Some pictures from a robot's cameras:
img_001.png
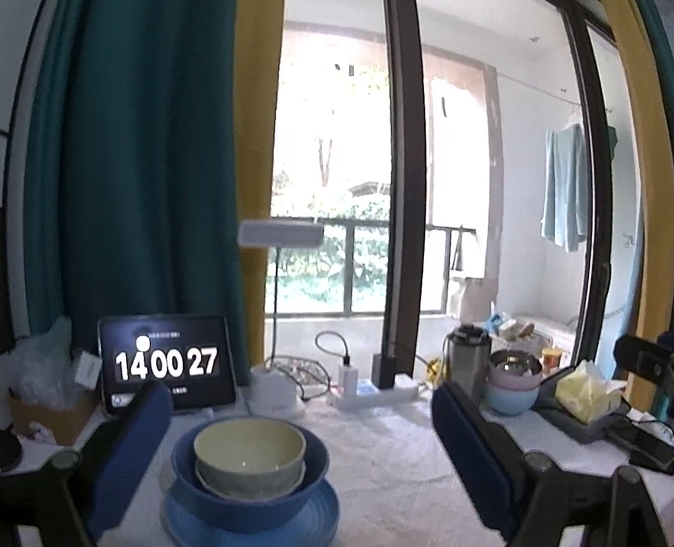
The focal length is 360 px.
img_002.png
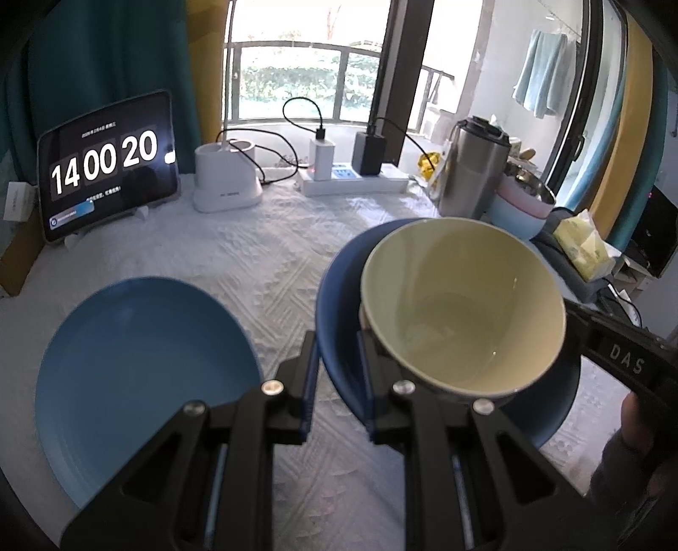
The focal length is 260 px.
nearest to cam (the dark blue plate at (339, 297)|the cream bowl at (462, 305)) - The dark blue plate
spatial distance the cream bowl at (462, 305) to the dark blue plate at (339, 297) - 9 cm
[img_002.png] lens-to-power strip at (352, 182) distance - 38 cm
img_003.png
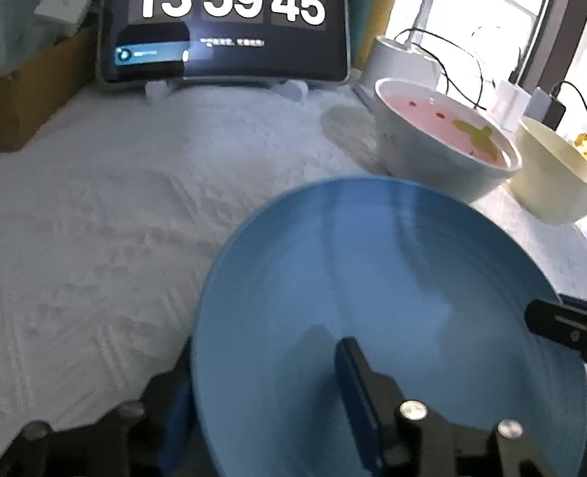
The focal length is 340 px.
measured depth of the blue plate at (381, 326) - 14 cm
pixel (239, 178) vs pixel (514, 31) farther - Pixel (514, 31)
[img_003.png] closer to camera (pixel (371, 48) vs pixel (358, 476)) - Pixel (358, 476)
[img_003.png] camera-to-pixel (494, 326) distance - 15 cm
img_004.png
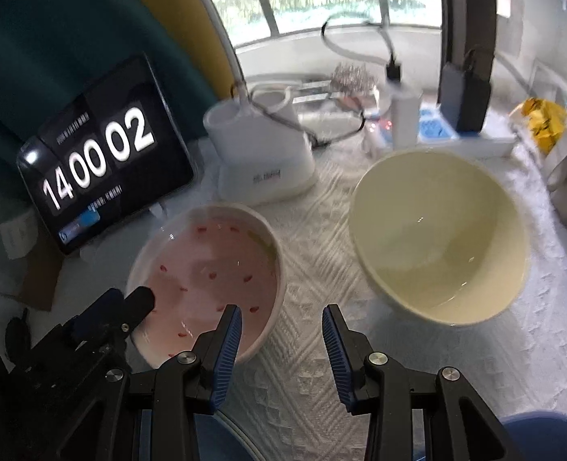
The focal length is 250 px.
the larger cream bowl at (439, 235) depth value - 17 cm
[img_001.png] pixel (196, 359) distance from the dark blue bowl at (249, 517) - 38 cm
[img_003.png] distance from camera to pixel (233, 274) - 12 cm
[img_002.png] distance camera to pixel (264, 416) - 7 cm
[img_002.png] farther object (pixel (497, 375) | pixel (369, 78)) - Pixel (369, 78)
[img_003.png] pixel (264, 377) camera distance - 11 cm
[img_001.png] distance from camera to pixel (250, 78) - 58 cm
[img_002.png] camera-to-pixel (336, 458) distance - 14 cm
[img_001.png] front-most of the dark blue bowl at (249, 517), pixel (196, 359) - The dark blue bowl at (249, 517)
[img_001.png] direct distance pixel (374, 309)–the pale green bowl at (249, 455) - 211 cm
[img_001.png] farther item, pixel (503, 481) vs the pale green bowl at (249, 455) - The pale green bowl at (249, 455)
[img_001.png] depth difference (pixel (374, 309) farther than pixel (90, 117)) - 195 cm
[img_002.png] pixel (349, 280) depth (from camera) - 14 cm
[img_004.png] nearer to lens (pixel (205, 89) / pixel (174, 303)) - Pixel (174, 303)
